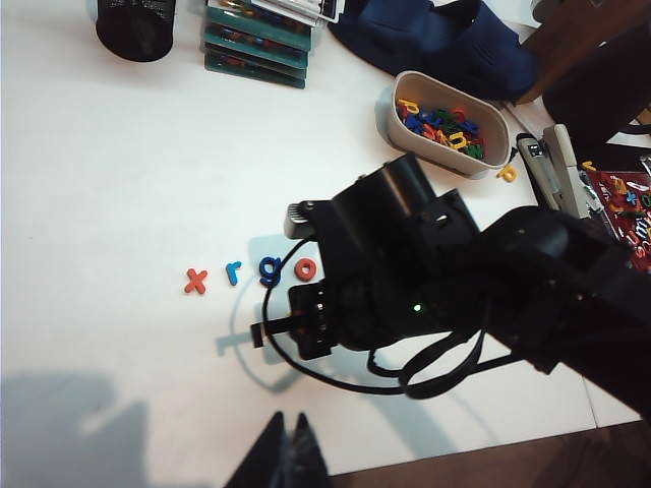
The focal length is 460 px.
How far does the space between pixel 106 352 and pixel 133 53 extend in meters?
0.34

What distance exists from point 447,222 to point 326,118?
15.19 inches

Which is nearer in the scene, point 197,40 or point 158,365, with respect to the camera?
point 158,365

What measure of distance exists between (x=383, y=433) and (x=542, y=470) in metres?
1.07

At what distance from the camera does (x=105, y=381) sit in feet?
1.33

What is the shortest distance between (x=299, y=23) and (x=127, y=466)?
52.6 cm

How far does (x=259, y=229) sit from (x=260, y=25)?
10.23 inches

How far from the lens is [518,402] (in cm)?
55.5

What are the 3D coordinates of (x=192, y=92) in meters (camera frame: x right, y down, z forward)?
(-0.168, -0.183, 0.552)

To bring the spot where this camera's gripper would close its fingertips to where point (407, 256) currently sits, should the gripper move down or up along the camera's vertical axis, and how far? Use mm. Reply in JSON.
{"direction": "up", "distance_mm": 31}

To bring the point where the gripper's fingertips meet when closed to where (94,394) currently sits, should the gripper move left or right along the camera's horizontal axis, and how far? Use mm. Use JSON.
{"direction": "left", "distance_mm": 197}

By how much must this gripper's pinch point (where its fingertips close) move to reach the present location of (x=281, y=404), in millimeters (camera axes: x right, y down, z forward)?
(-43, 118, 357)

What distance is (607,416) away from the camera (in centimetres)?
59.6

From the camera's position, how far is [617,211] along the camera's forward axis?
0.75 metres

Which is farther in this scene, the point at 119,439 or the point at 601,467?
the point at 601,467

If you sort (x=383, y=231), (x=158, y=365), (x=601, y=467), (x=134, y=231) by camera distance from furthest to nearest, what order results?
(x=601, y=467)
(x=134, y=231)
(x=158, y=365)
(x=383, y=231)

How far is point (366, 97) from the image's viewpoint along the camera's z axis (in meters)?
0.66

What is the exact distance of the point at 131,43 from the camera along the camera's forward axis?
52.8 centimetres

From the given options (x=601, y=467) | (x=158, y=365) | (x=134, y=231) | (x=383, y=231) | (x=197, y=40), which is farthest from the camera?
(x=601, y=467)

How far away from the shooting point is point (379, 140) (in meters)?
0.64

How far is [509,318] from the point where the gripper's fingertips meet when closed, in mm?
160

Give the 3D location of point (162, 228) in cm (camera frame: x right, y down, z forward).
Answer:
(-17.7, -1.8, 47.5)

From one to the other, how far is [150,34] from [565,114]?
656 mm

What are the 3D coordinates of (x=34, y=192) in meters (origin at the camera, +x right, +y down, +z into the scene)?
(-0.286, -0.050, 0.443)

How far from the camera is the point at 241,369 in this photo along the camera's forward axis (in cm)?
45.1

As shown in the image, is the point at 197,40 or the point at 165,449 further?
the point at 197,40

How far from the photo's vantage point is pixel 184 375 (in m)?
0.43
